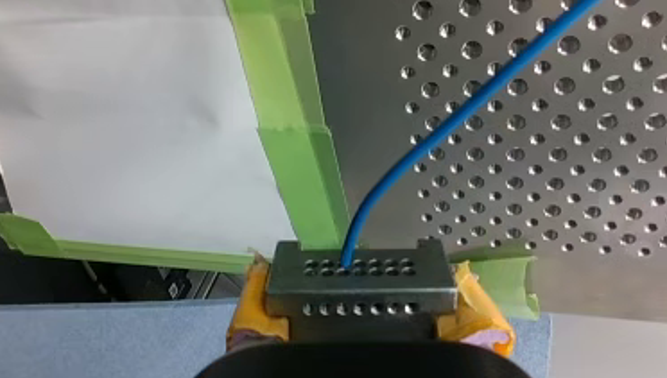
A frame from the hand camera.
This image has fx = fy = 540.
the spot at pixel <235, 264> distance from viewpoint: 42.8 centimetres
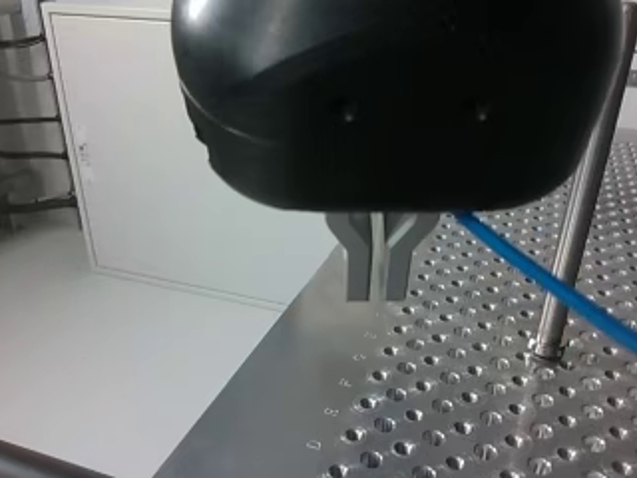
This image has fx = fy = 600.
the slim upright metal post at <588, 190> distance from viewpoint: 25.1 centimetres
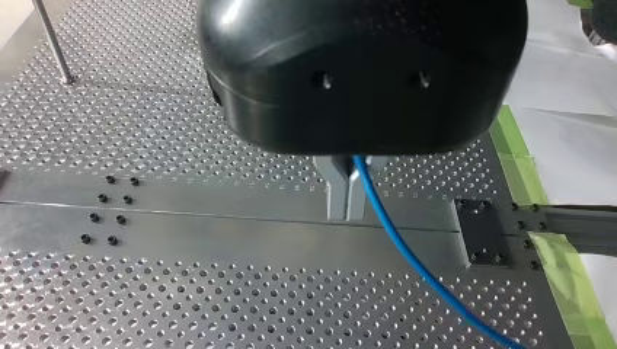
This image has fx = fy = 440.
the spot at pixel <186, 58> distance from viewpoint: 74.6 centimetres
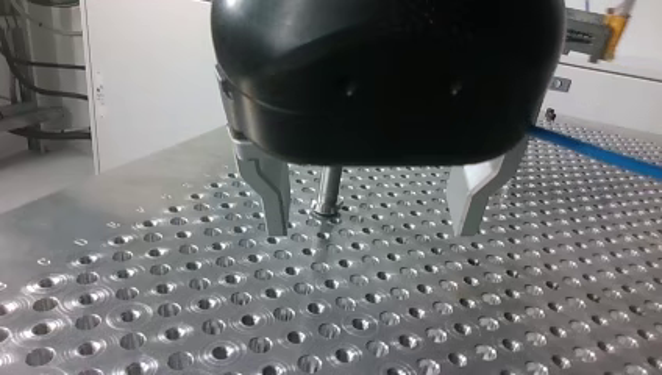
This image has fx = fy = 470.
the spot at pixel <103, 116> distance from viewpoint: 154.5 centimetres
